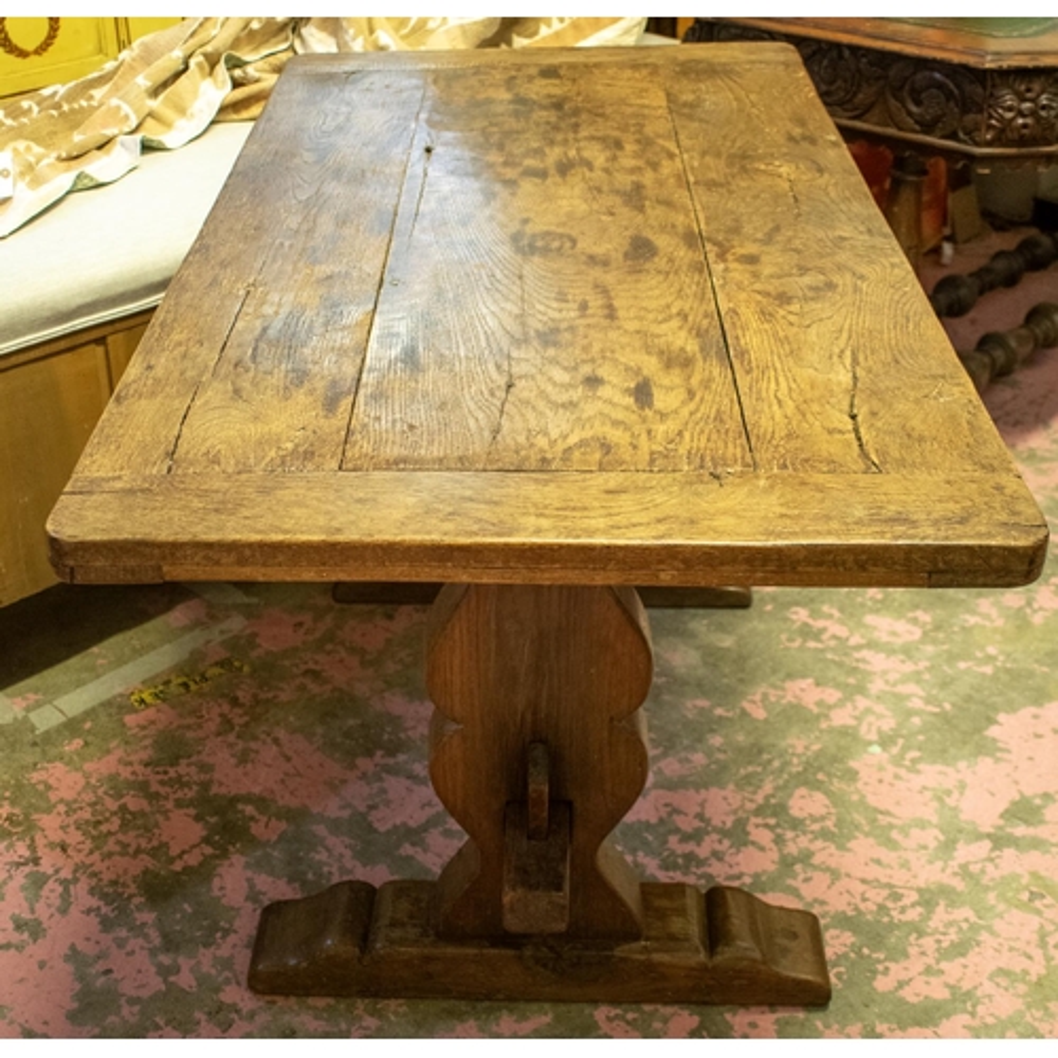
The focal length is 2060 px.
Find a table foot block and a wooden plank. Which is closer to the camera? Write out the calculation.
Table foot block: at (542, 968), depth ≈ 200.5 cm
Wooden plank: at (557, 532), depth ≈ 154.1 cm
Compare the depths: 154.1 < 200.5
Closer to the camera: wooden plank
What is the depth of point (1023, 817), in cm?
223.4
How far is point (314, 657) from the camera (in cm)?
253.2
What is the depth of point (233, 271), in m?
1.93
